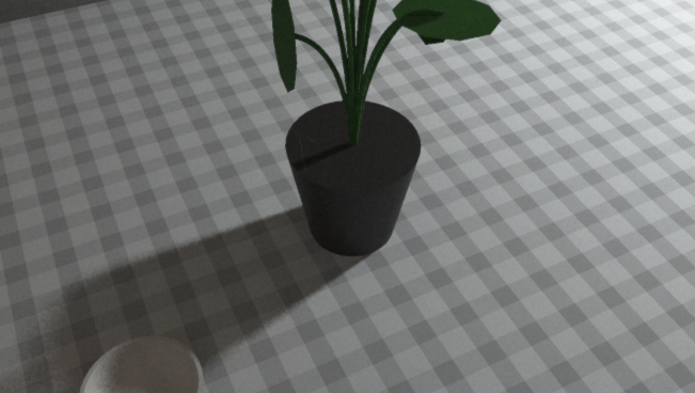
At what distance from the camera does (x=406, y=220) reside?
0.621 meters

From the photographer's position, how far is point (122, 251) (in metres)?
0.595

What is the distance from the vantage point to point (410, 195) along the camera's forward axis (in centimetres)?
64.2

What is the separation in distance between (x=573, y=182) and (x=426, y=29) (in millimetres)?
302

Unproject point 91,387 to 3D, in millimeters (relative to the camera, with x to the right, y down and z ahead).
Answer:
(-179, 133, 490)

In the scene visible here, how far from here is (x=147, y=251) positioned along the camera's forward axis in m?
0.595

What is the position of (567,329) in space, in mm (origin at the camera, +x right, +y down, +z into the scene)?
(173, 104, 544)

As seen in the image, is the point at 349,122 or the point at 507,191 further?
the point at 507,191

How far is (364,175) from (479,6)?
15.6cm

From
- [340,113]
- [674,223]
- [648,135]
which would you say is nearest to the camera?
[340,113]

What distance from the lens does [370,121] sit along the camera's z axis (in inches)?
22.30

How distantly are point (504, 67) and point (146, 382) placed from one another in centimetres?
50.7

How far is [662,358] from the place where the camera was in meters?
0.526

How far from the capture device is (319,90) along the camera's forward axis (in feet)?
2.458

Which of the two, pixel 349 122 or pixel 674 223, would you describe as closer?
pixel 349 122

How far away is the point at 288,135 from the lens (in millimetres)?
554

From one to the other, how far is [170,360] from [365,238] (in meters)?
0.178
